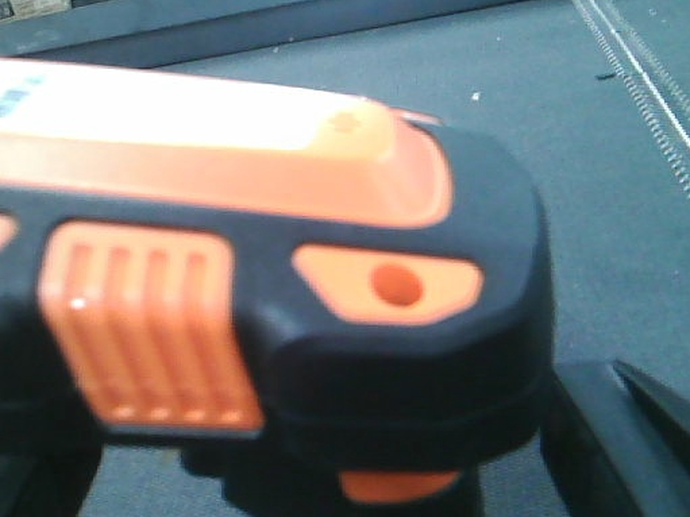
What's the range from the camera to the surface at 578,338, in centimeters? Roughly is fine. ~28 cm
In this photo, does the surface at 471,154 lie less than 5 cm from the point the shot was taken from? no
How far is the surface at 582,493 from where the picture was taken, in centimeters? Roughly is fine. ~9 cm
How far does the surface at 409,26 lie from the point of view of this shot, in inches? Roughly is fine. ~26 in
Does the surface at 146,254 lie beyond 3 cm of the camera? yes
